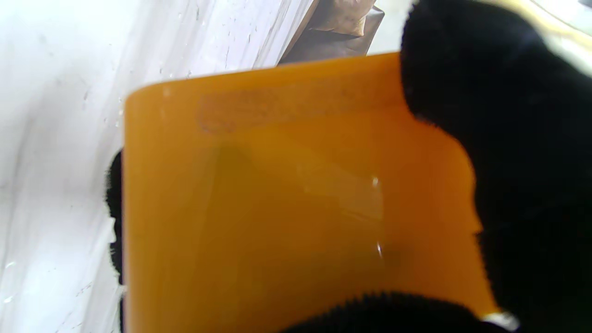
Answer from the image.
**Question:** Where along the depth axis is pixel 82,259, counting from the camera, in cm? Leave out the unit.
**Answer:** 23.0

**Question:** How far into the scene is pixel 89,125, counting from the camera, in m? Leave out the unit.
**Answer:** 0.177

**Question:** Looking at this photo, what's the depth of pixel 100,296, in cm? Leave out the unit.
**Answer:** 28.6

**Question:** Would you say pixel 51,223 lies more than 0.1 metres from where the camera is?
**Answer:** Yep.

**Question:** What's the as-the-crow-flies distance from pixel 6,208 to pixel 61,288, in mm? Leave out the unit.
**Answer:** 117

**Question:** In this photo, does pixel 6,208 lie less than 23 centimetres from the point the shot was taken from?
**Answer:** Yep.

